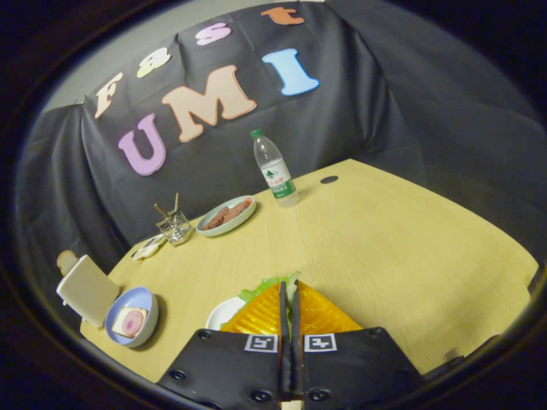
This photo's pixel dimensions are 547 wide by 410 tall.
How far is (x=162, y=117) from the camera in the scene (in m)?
0.693

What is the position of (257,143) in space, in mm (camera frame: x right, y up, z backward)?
(-43, 177, -443)

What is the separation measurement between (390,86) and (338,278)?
0.895 metres

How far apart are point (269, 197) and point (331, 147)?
35.1 centimetres

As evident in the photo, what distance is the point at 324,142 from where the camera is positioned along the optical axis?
69.3 cm

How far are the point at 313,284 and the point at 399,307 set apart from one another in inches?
4.80

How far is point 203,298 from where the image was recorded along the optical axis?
0.285 metres

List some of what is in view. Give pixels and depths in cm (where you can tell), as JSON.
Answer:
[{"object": "wooden table", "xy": [379, 250], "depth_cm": 23.1}, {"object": "white tray", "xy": [224, 312], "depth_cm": 21.6}, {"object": "leafy greens", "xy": [264, 286]}, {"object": "clear water bottle", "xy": [276, 168]}, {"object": "cream toaster", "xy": [88, 289]}, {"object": "pale green plate", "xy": [226, 216]}]

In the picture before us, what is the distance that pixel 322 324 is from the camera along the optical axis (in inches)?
3.17

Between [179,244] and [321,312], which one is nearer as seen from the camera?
[321,312]

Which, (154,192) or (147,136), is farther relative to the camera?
(154,192)

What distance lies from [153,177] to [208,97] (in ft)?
1.715

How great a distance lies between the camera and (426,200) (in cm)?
27.3

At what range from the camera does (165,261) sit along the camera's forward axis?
486 mm

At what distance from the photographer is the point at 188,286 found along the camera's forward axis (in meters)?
0.334

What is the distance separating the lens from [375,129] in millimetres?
637

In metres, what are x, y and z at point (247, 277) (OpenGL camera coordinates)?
(-0.048, -0.144, -0.301)

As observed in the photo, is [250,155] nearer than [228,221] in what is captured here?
No
